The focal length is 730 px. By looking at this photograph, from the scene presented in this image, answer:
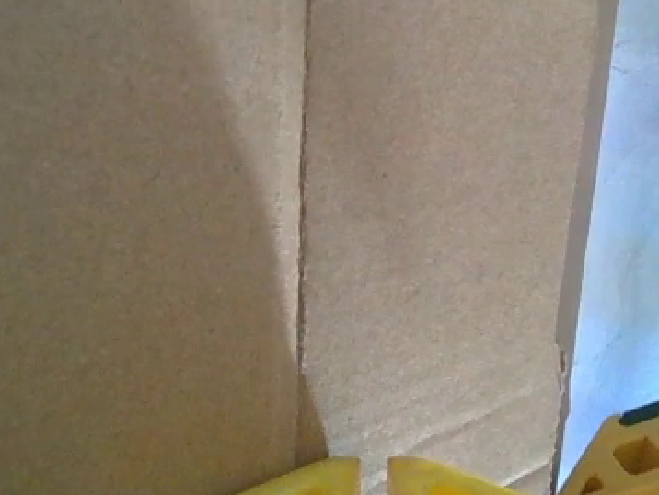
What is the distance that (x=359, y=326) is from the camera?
96 millimetres

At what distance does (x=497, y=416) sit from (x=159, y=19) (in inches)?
3.85

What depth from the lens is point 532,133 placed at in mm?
119

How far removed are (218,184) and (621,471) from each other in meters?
0.125

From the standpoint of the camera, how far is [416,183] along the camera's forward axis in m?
0.099

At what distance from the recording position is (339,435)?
3.87 inches

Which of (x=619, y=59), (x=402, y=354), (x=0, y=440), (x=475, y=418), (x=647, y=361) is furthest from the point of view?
(x=647, y=361)

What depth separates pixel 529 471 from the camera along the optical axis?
0.145 metres

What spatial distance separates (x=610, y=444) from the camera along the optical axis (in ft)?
0.539

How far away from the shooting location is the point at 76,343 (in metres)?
0.065

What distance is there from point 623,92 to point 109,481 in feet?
0.456

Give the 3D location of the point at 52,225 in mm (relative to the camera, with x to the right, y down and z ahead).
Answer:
(-23, -2, 61)

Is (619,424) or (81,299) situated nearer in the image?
(81,299)

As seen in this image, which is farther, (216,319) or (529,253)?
(529,253)

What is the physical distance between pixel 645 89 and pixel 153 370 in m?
0.148

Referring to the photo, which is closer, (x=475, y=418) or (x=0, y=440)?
(x=0, y=440)

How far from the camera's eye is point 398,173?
96 mm

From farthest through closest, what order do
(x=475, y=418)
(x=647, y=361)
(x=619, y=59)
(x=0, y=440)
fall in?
(x=647, y=361), (x=619, y=59), (x=475, y=418), (x=0, y=440)

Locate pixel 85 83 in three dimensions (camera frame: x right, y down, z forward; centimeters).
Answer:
(-2.0, -1.4, 6.1)

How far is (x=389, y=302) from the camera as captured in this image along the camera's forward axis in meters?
0.100

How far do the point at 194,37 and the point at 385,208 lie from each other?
0.120 feet

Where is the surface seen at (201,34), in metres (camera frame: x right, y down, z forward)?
(-0.012, -0.020, 0.068)
